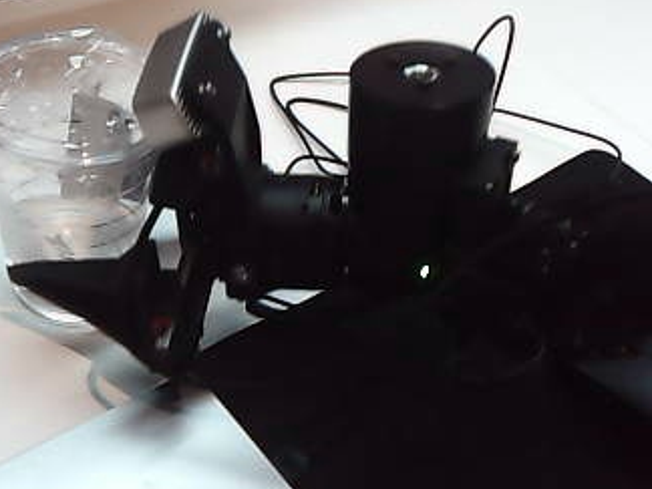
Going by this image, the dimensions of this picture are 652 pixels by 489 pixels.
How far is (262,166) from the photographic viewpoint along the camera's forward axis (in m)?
0.421

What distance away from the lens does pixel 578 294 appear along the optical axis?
379 millimetres

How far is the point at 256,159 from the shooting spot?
413mm

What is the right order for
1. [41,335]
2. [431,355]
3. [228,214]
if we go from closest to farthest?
[228,214] → [41,335] → [431,355]

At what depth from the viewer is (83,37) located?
44.1cm

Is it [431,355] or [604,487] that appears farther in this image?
[431,355]

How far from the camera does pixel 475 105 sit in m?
0.372

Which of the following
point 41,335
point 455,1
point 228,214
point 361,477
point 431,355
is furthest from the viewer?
point 455,1

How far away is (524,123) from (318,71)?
155 millimetres

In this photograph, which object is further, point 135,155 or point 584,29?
point 584,29

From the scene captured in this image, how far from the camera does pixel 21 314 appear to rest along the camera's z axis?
18.48 inches

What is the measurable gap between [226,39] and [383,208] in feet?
0.328

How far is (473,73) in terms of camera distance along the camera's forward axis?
379 millimetres

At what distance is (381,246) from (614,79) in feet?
1.364

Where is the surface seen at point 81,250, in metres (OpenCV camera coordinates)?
(-0.118, 0.003, 0.435)

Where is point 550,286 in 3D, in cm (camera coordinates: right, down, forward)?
(9.4, 1.8, 38.6)

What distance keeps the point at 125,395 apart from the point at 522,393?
0.683 feet

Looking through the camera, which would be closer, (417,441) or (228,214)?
(228,214)

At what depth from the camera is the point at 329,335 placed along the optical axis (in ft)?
1.617

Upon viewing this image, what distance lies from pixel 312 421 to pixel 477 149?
0.157m

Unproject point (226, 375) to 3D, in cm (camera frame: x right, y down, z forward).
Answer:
(-5.1, 6.7, 46.0)

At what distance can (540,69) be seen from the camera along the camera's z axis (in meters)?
0.739
